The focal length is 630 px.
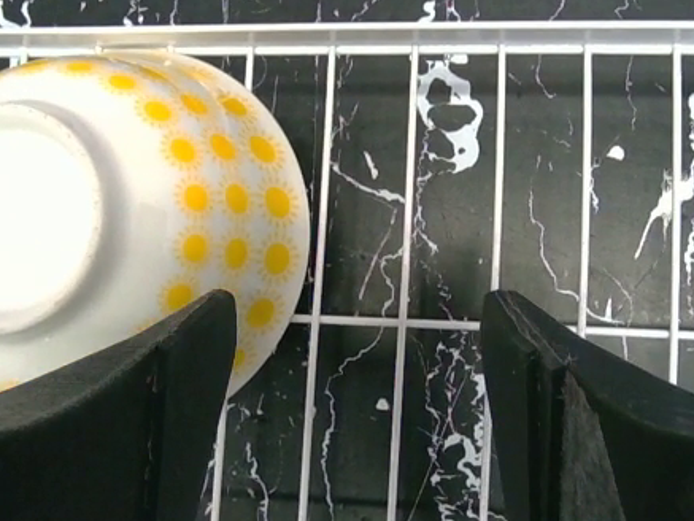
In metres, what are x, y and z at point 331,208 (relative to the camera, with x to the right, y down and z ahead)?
(-0.006, -0.020, 0.237)

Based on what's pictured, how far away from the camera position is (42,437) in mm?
68

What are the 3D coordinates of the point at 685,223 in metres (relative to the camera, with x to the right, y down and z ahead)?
(0.122, -0.013, 0.216)

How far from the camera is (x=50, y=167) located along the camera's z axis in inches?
5.84

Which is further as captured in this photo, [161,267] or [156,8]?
[156,8]

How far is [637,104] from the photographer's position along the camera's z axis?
22.0 cm

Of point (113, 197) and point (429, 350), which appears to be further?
point (429, 350)

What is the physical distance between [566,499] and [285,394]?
159 millimetres

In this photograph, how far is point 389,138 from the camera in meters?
0.235

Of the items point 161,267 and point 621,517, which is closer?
point 621,517

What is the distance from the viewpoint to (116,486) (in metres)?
0.086

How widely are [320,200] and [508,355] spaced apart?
121 mm

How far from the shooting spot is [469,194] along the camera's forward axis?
0.229m

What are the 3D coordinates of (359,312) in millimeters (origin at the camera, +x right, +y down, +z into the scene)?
(5, 19, 234)

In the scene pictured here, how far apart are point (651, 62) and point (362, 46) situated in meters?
0.112

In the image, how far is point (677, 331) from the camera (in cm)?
21.2

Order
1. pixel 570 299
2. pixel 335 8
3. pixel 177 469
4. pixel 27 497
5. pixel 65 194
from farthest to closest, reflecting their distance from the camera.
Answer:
pixel 335 8
pixel 570 299
pixel 65 194
pixel 177 469
pixel 27 497

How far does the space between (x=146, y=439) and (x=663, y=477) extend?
7.1cm

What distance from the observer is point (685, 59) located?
0.217 metres

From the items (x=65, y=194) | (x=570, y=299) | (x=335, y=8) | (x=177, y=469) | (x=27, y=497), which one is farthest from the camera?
(x=335, y=8)

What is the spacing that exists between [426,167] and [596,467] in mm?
168

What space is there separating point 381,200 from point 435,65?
2.20 inches

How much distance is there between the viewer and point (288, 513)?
0.769 ft
